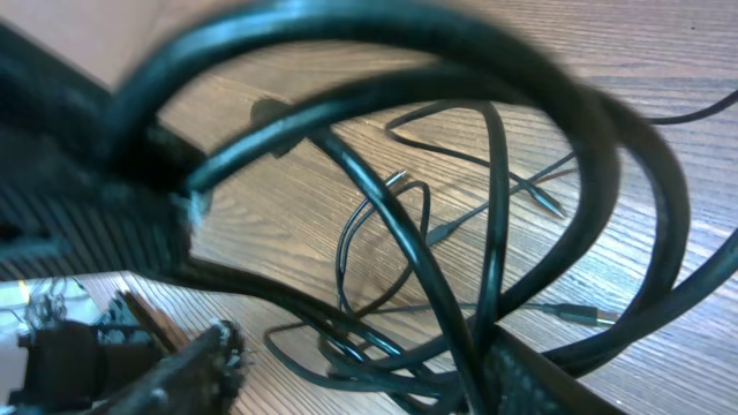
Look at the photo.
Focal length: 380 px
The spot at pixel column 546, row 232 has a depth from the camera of twelve inches.
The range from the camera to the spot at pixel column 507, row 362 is three inches.
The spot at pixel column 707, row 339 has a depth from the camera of ten inches.
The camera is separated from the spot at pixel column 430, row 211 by fifteen inches.
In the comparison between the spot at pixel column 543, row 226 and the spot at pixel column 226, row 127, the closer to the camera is the spot at pixel column 543, row 226.
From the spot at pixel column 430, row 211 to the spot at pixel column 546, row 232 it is four inches.
